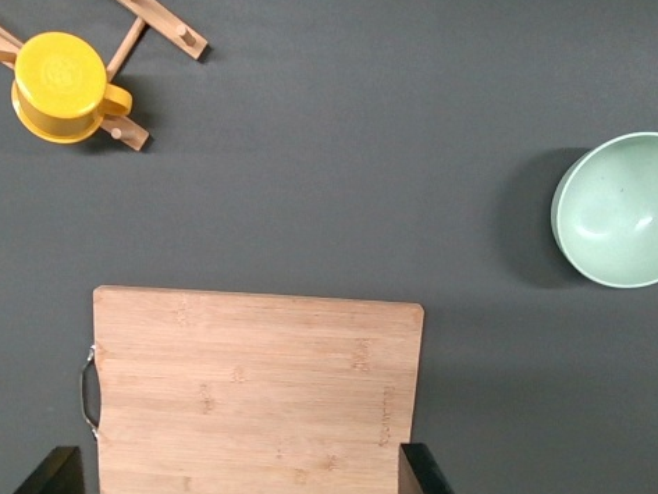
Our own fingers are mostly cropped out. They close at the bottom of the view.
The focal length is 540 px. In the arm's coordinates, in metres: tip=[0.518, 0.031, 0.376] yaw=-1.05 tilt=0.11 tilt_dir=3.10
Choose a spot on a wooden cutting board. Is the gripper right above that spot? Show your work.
Wooden cutting board: pixel (270, 402)
Spot straight below the gripper: (289, 268)
Error right in the picture ~ -0.022 m
Error up in the picture ~ -0.139 m
Picture right, in the arm's axes = (cos(yaw), sin(yaw)) = (cos(-1.05), sin(-1.05)) = (0.498, -0.867)
Picture up, in the arm's axes = (-sin(yaw), cos(yaw)) = (0.867, 0.498)
Move = error right * picture right + error up * picture up = -0.022 * (0.498, -0.867) + (-0.139) * (0.867, 0.498) = (-0.131, -0.050) m
New position = tip + move = (0.518, 0.031) + (-0.131, -0.050) = (0.387, -0.019) m
Distance to move = sqrt((-0.131)**2 + (-0.050)**2) = 0.140 m
Lined up (within 0.02 m)? 0.140 >= 0.02, so no
